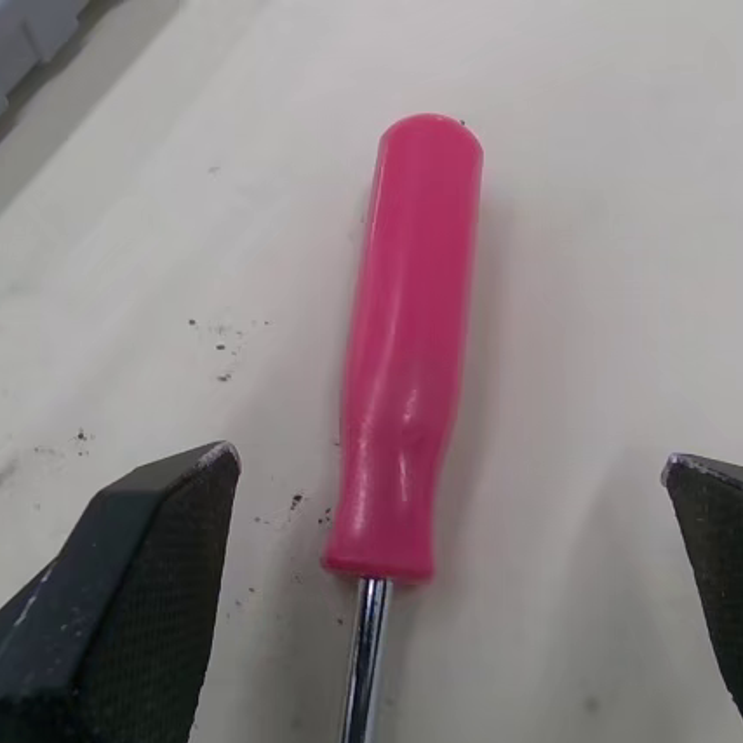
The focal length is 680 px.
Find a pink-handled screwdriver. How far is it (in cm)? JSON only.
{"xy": [406, 374], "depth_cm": 11.1}
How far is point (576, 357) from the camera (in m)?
0.132
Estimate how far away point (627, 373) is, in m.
0.130
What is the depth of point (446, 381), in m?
0.114
